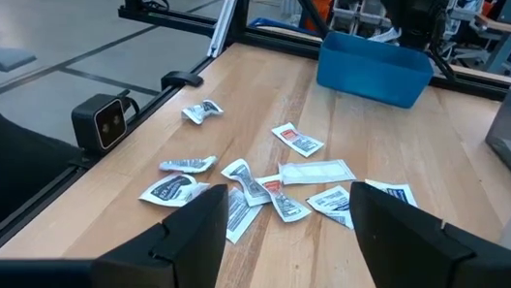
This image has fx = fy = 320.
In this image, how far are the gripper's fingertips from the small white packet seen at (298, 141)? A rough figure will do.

0.29 m

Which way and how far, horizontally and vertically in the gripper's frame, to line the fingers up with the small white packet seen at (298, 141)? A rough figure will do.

right 0.04 m; down 0.09 m

